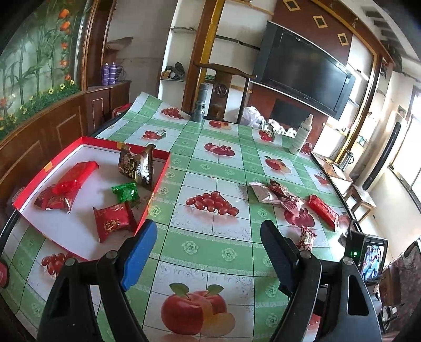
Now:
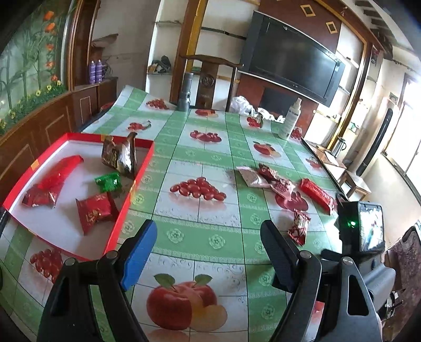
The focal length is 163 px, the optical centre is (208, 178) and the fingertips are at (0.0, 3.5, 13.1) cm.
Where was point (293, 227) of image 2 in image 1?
[300, 243]
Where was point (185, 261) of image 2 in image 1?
[199, 272]
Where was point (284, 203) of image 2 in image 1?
[292, 219]
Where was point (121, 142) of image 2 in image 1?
[139, 153]
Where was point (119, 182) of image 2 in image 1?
[136, 193]
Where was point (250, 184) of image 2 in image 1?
[261, 200]
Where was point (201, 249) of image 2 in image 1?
[214, 261]
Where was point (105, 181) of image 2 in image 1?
[123, 190]
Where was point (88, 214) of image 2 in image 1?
[106, 223]
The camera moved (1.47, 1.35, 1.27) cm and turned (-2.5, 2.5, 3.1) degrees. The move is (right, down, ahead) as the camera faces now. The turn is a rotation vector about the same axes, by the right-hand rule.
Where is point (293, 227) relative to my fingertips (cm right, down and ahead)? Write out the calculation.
In image 1: (300, 243)
Lens distortion: too large to triangulate
Depth by eye ≈ 23.9 cm
Right of the camera ≈ 14.3 cm
Down from the camera ≈ 8.3 cm
Offset = (right, down, depth) - fingertips = (14.3, 8.3, 23.9) - (0.0, 3.5, 13.1) = (14.3, 4.8, 10.8) cm
Between the fingers? no
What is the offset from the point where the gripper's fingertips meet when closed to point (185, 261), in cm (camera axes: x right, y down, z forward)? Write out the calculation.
In image 1: (199, 272)
Lens distortion: too large to triangulate
Depth by eye ≈ 18.1 cm
Right of the camera ≈ -2.8 cm
Down from the camera ≈ 10.3 cm
Offset = (right, down, depth) - fingertips = (-2.8, 10.3, 18.1) - (0.0, 3.5, 13.1) = (-2.8, 6.8, 5.0) cm
Between the fingers? no
